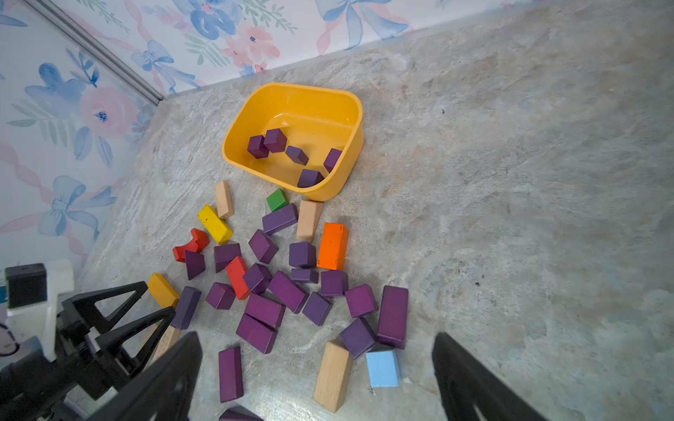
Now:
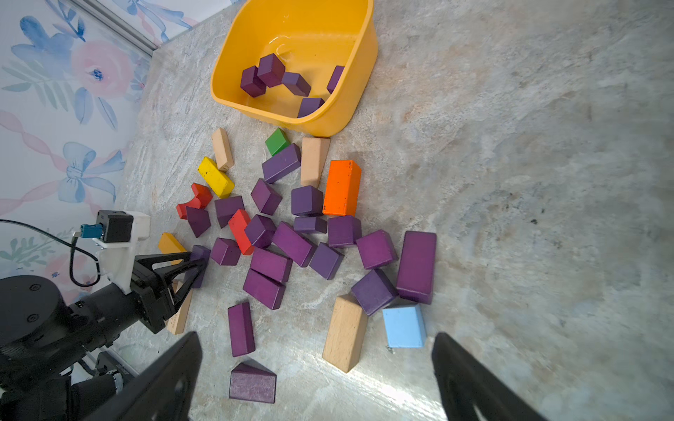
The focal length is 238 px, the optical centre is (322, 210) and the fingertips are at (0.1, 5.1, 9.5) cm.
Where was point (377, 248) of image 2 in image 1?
[362, 299]
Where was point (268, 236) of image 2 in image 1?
[264, 283]
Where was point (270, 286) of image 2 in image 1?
[263, 330]
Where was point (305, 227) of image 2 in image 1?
[301, 277]
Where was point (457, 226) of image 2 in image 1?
[423, 284]
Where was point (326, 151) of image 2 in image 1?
[320, 212]
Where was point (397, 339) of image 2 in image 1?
[378, 380]
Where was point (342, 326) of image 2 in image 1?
[331, 368]
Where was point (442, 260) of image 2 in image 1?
[412, 312]
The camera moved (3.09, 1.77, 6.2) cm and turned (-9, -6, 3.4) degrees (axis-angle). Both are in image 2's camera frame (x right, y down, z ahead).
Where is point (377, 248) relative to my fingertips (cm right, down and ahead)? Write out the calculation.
In image 1: (362, 299)
Lens distortion: small
With the camera's turn undone = (362, 299) rotated by (9, 6, -3.4) degrees = (390, 257)
Disparity in x = 390 - 377 = 13 px
Pixels from centre = 390 - 322 = 68 px
Depth = (focal length · move right - pixels from centre · move ahead) / disparity = (238 · 3.09 - 68 · 6.2) / 13 = (735.42 - 421.6) / 13 = 313.82 / 13 = 24.1 cm
Right of the camera ≈ 5.6 cm
Down from the camera ≈ 3.6 cm
Offset = (right, down, depth) - fingertips = (5.6, 3.6, 24.1) - (0.1, 5.1, 9.5) = (5.5, -1.5, 14.6) cm
Between the fingers? no
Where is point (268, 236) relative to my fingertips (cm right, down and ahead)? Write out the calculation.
In image 1: (264, 283)
Lens distortion: small
With the camera's turn undone = (264, 283) rotated by (9, 6, -3.4) degrees = (295, 245)
Disparity in x = 295 - 268 = 27 px
Pixels from centre = 295 - 322 = -27 px
Depth = (focal length · move right - pixels from centre · move ahead) / disparity = (238 · 3.09 - (-27) · 6.2) / 27 = (735.42 - (-167.4)) / 27 = 902.82 / 27 = 33.4 cm
Right of the camera ≈ -7.5 cm
Down from the camera ≈ 3.4 cm
Offset = (right, down, depth) - fingertips = (-7.5, 3.4, 33.4) - (0.1, 5.1, 9.5) = (-7.6, -1.7, 23.9) cm
Between the fingers? no
